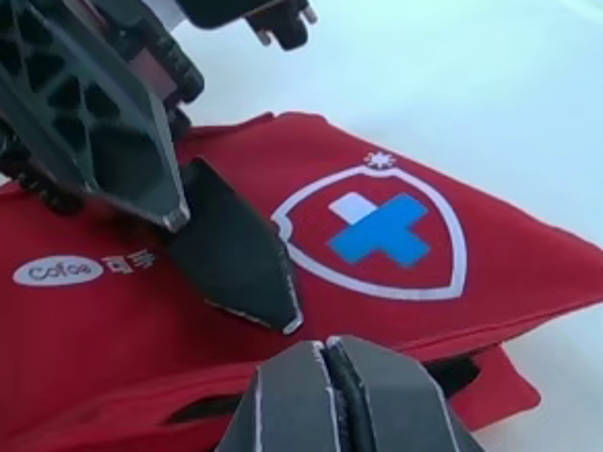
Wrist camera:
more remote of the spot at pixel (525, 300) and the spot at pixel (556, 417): The spot at pixel (556, 417).
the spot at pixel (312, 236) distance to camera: 25.8 centimeters.
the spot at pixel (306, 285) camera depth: 24.2 centimeters.
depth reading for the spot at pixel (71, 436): 19.3 centimeters.
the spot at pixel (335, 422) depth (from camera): 7.3 centimeters.
